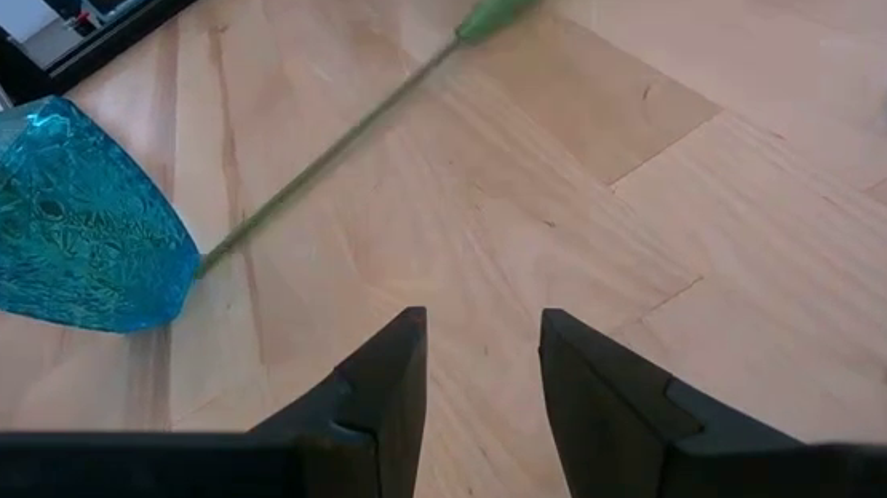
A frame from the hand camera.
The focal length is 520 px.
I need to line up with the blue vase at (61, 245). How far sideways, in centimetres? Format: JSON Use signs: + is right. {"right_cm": -15.4}
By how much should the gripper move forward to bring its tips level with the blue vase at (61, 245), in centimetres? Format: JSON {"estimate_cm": 8.6}
